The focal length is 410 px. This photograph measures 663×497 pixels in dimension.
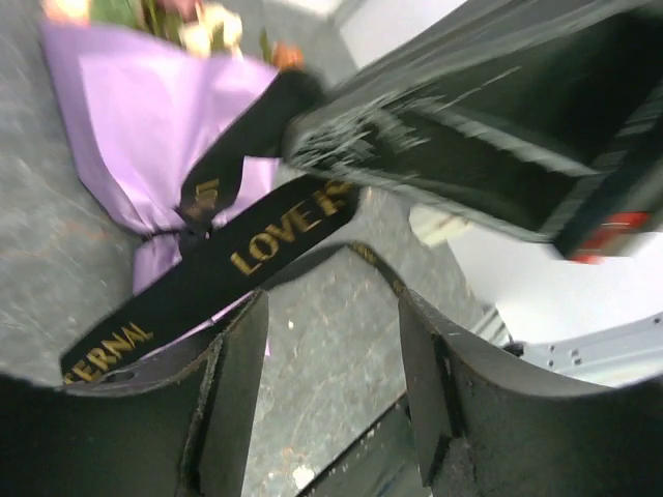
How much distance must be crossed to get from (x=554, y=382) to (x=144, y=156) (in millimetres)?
354

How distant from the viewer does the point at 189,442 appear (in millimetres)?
68

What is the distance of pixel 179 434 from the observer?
6.4 centimetres

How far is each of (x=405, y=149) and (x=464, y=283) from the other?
2.425 feet

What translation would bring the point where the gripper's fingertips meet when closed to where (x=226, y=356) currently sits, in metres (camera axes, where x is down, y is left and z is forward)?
(0.005, 0.023, -0.059)

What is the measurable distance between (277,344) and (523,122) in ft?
1.252

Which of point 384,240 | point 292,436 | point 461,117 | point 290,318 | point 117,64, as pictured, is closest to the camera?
point 461,117

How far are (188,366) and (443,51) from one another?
0.291 feet

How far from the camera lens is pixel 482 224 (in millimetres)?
117

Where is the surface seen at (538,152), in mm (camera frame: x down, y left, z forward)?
(-26, -54, 109)

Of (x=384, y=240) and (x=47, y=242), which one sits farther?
(x=384, y=240)

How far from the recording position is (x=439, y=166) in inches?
4.27

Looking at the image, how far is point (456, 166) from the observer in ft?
0.359

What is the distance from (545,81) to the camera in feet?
0.319

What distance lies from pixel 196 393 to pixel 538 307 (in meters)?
0.846

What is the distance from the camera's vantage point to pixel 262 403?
402 millimetres

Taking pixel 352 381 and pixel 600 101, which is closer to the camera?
pixel 600 101

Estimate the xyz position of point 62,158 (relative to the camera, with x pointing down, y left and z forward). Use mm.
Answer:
(-83, 248, 363)

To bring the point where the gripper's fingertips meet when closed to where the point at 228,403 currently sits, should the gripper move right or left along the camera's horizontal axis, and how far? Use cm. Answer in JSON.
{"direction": "left", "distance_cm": 2.3}

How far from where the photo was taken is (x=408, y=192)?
112 millimetres

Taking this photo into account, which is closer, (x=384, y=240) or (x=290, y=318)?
(x=290, y=318)

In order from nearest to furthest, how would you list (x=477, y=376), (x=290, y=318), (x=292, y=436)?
(x=477, y=376)
(x=292, y=436)
(x=290, y=318)

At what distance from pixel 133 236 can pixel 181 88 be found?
14.4 centimetres

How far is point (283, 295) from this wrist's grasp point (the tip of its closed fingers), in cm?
33.3

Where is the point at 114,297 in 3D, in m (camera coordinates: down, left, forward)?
(0.041, 0.192, 0.346)

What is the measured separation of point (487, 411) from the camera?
61 mm

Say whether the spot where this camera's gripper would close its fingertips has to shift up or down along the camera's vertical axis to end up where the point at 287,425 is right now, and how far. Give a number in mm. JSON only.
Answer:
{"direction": "down", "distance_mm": 159}
